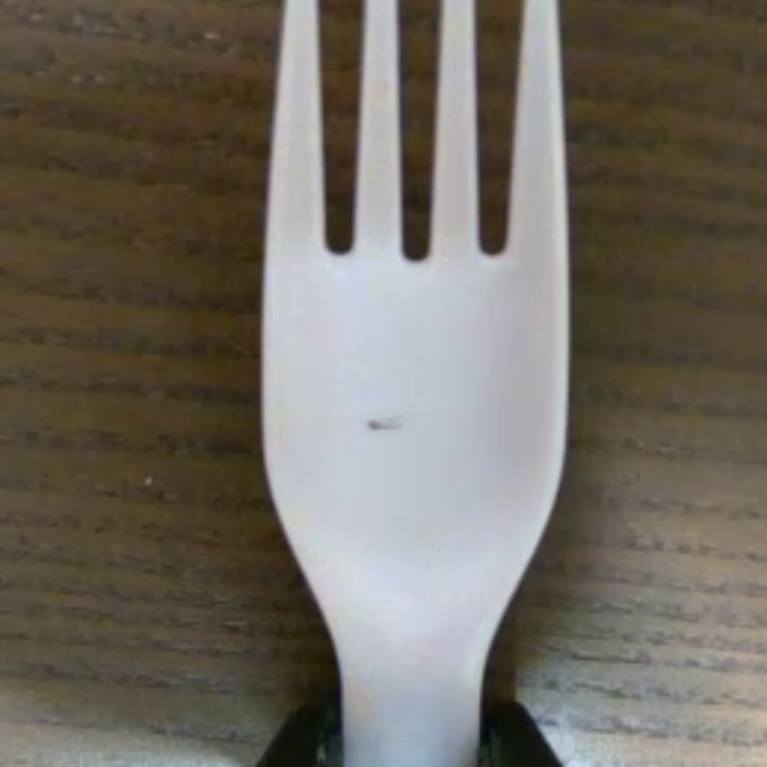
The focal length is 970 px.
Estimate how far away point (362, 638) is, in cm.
8.7
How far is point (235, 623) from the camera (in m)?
0.091
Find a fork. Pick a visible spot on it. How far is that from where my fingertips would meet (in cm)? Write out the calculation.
Where the fingertips would meet: pixel (375, 757), depth ~ 9.5 cm
Fork: pixel (416, 345), depth ~ 8.1 cm
Ahead = object depth - fingertip depth = 8.1 - 9.5 = -1.4 cm
Right of the fingertips ~ 0.4 cm
Down from the fingertips ~ -4.0 cm
Total distance = sqrt(ahead**2 + right**2 + down**2) = sqrt((-1.4)**2 + 0.4**2 + (-4.0)**2) = 4.3 cm
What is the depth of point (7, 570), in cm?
8.8
